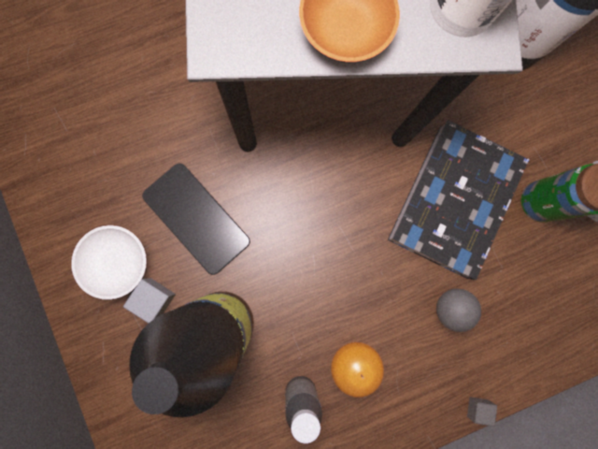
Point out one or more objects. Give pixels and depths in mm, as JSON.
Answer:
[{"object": "phone", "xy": [196, 219], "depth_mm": 595}, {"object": "bottle", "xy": [303, 409], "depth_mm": 478}, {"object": "book", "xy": [459, 200], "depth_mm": 590}, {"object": "ball", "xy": [459, 310], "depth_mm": 551}]

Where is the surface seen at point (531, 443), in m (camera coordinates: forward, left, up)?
(1.235, -0.662, -0.625)

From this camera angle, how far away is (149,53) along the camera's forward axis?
62.2cm

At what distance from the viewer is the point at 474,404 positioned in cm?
57.8

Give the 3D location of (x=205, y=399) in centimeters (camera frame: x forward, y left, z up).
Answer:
(33.9, 7.3, -13.7)

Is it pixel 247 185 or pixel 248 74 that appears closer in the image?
pixel 248 74

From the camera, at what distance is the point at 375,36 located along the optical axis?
0.347 m

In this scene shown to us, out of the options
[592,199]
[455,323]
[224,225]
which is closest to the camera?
[592,199]

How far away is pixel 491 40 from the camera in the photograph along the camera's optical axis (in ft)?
1.173

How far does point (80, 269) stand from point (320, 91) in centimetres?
41.0

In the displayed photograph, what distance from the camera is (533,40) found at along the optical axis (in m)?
0.561

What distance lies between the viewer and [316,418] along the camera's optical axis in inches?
18.13

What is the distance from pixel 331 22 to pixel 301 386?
0.411 meters

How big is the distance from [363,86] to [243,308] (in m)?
0.357

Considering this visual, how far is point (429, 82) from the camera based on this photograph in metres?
0.634

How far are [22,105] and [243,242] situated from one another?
0.366 m

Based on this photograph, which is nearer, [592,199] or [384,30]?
[384,30]

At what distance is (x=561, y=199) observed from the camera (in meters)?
0.531
